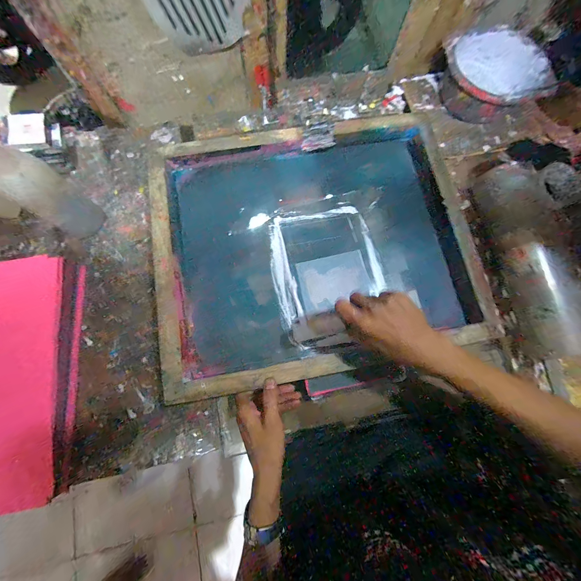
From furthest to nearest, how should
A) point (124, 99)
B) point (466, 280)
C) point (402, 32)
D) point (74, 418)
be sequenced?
point (402, 32) → point (124, 99) → point (466, 280) → point (74, 418)

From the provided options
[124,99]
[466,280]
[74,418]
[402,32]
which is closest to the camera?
[74,418]

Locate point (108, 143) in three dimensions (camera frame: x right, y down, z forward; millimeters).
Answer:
(-362, -292, 519)

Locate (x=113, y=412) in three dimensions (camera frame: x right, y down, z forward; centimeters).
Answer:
(-28.0, 19.3, 41.3)

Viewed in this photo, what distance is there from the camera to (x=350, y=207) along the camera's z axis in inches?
20.01

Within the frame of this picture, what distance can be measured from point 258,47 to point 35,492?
0.874m

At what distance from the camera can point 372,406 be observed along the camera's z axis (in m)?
0.414

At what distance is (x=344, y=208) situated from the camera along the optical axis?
1.665 ft

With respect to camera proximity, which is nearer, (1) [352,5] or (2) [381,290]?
(2) [381,290]

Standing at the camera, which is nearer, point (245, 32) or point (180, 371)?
point (180, 371)

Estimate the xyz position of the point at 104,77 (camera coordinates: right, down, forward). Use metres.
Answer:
(-0.352, -0.403, 0.494)

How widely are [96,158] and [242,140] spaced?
11.22 inches

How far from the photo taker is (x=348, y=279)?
479mm

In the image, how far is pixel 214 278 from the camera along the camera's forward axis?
46.6 cm

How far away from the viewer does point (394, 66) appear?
2.215 feet

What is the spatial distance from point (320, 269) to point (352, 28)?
646 millimetres

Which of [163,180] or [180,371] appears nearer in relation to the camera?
[180,371]

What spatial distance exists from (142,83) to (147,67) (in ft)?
0.111

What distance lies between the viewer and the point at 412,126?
19.64 inches

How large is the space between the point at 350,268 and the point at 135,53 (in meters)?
0.547

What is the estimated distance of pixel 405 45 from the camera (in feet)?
2.083

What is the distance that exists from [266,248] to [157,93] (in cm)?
40.1

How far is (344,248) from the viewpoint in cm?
49.0
